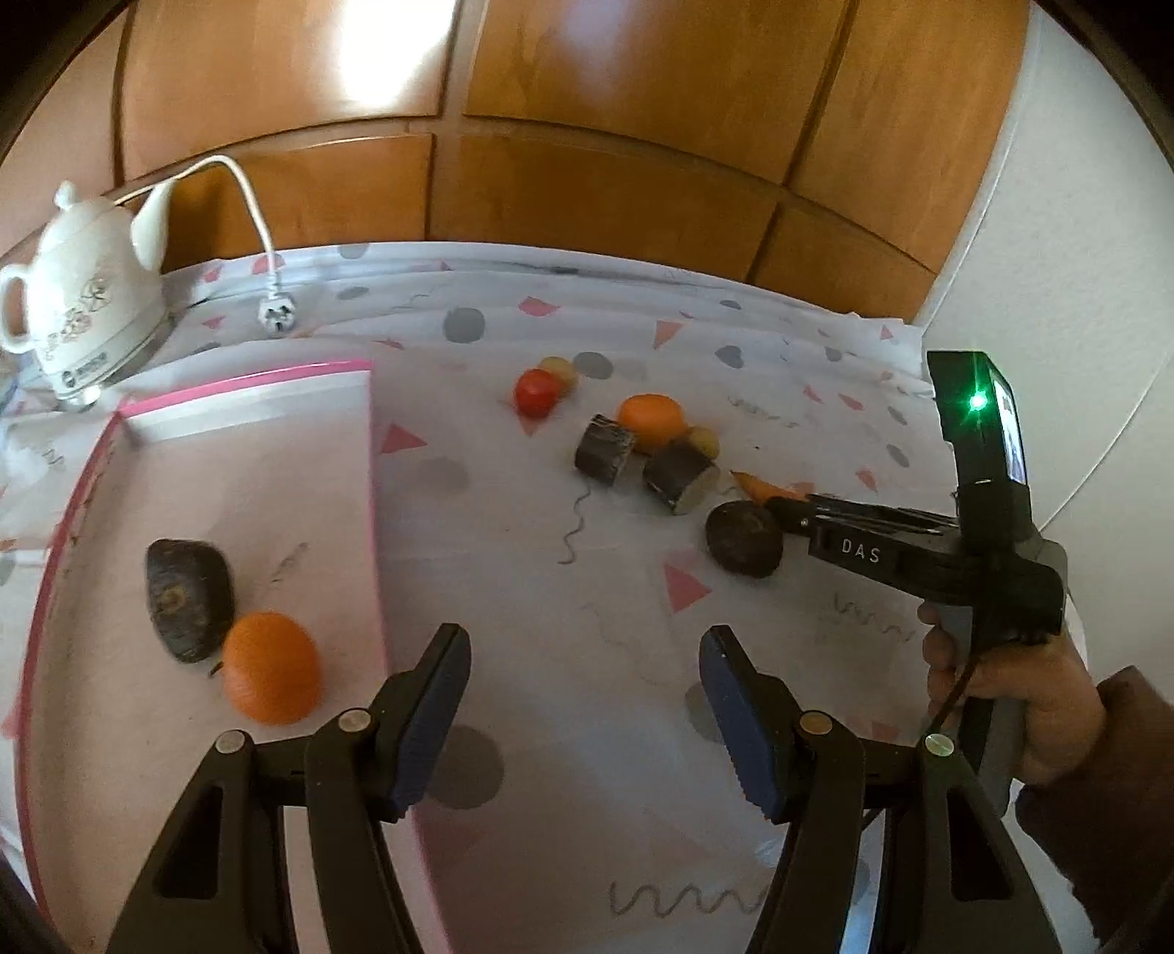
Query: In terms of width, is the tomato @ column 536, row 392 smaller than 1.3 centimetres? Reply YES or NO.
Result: NO.
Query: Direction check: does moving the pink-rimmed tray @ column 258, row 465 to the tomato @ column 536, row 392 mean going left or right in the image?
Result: Right.
